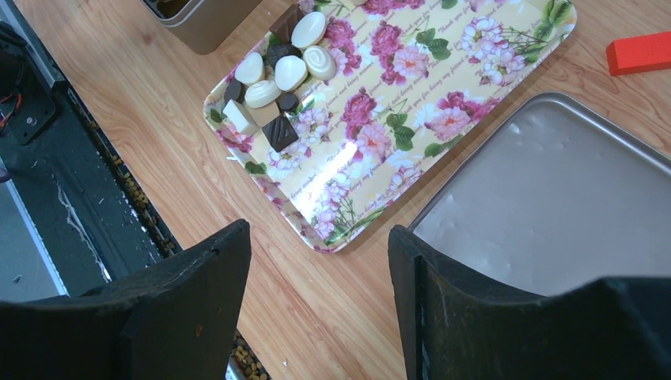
Query: Ignore everything else; how wide is the chocolate at <280, 134>? Report lengths in mm. Return JSON.
Result: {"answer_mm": 26}
